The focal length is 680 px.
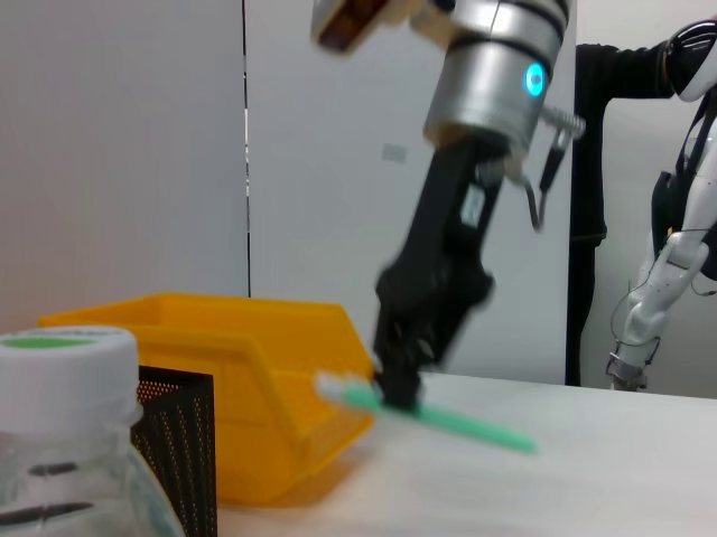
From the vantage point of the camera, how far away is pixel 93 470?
0.14m

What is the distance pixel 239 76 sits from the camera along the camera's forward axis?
2.851ft

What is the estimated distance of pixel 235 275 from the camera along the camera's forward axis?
0.88m

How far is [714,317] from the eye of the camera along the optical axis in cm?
226.2

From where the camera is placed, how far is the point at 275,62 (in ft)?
2.85

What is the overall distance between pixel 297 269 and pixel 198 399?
52.5 centimetres

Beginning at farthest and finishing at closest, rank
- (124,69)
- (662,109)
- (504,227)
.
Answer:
1. (662,109)
2. (504,227)
3. (124,69)

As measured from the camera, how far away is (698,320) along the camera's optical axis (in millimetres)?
2279

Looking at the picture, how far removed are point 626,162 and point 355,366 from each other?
2.14 metres

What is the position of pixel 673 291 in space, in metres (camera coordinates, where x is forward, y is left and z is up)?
(1.781, -0.834, -0.051)

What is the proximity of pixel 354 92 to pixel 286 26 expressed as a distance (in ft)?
0.41

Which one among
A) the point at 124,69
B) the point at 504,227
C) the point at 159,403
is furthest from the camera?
the point at 504,227

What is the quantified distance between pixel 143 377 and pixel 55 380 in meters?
0.28

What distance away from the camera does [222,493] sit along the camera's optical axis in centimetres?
47.0

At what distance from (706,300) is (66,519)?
96.41 inches

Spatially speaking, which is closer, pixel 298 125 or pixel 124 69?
pixel 124 69

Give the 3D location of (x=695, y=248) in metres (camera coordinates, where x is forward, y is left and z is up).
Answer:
(1.734, -0.865, 0.058)

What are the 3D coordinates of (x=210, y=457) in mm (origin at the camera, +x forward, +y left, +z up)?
(380, 78, -103)

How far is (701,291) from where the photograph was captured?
87.40 inches

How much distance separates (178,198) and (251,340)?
0.36 metres

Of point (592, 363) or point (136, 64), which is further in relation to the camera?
point (592, 363)

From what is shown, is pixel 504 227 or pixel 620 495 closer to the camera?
pixel 620 495

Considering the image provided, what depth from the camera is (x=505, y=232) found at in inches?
31.58
